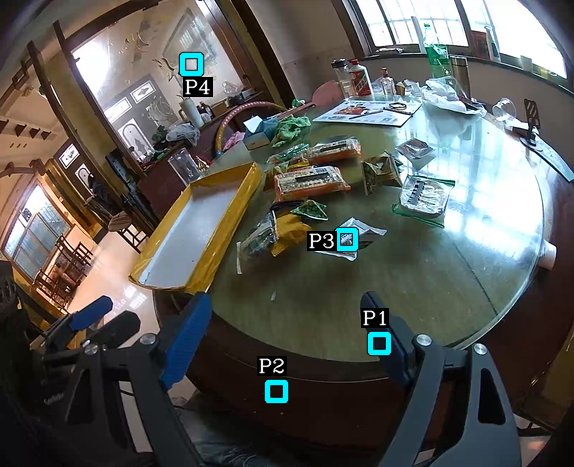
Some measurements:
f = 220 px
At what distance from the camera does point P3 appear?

about 26.9 cm

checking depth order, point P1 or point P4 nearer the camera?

point P1

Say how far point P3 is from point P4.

about 185.9 cm

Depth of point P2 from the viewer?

about 21.0 cm

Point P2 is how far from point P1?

about 19.1 cm

